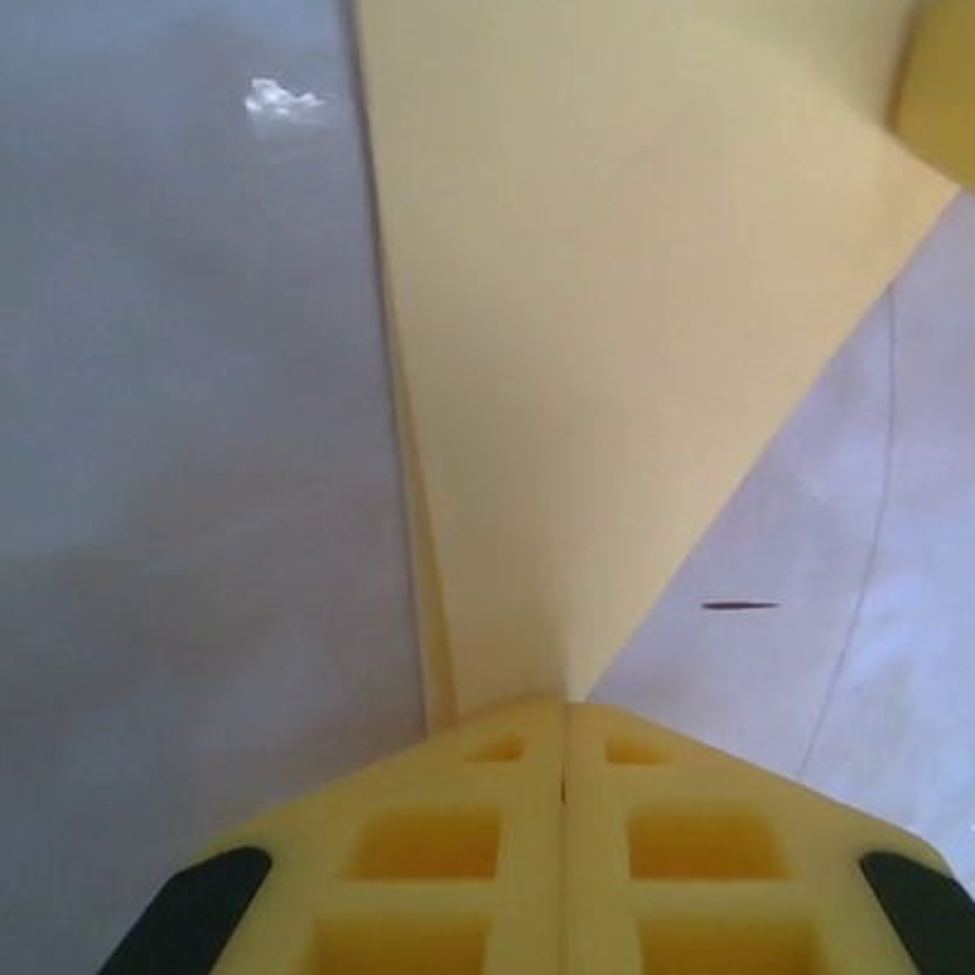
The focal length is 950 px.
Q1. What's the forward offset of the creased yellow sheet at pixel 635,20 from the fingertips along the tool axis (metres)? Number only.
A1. 0.015

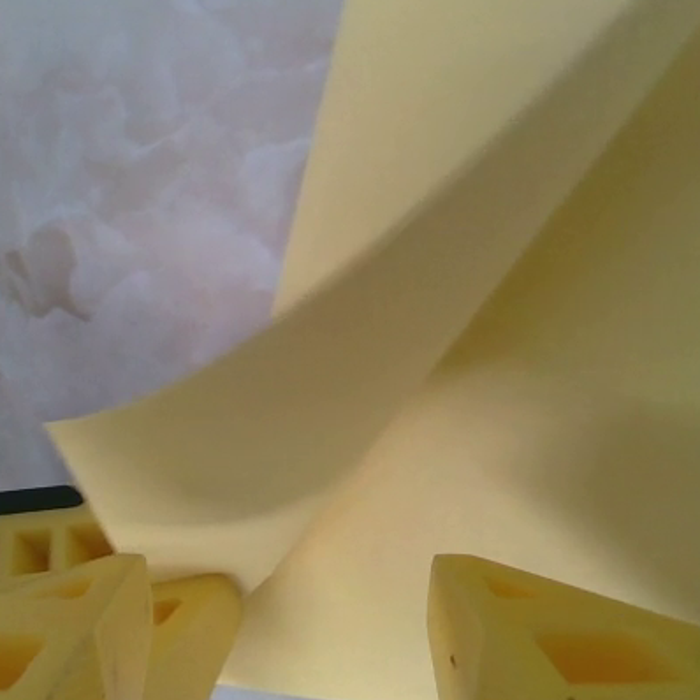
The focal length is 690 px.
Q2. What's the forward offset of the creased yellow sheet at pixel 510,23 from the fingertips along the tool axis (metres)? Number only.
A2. 0.038

